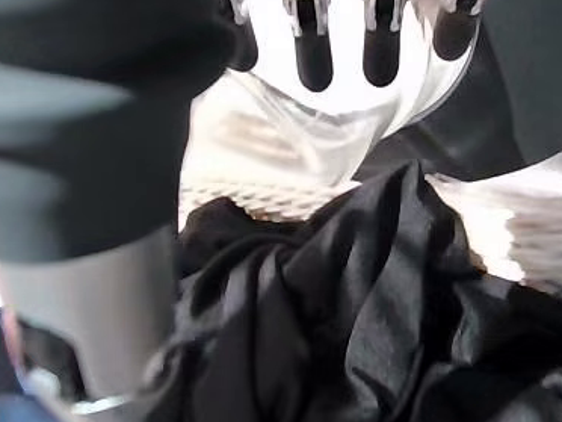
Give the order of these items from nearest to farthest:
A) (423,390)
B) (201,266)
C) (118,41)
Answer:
1. (118,41)
2. (423,390)
3. (201,266)

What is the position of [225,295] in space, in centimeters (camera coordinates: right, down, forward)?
(-2.1, 3.2, 18.6)

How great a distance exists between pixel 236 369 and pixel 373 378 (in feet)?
0.149

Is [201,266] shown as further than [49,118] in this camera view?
Yes

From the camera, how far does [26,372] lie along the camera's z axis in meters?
0.078

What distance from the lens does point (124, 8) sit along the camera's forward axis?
50 mm

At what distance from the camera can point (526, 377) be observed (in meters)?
0.150

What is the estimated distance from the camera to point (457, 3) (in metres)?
0.132

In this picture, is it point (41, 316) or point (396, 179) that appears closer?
point (41, 316)

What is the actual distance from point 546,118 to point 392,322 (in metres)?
0.191

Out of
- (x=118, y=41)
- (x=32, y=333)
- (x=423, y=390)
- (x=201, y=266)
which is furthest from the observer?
(x=201, y=266)

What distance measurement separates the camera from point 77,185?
58mm

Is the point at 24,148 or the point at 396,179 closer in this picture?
the point at 24,148

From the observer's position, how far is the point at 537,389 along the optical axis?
0.146 meters

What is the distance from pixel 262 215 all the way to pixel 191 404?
10.0 cm

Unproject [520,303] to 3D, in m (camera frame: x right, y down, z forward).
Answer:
(0.084, 0.032, 0.163)

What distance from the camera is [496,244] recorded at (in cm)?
17.7

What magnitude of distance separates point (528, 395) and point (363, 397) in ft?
0.165

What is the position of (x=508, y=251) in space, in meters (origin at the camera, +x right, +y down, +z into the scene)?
(0.085, 0.015, 0.174)

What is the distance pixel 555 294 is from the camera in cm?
16.4

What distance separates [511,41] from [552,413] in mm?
176

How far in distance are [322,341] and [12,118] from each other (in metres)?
0.132

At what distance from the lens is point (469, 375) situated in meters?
0.153
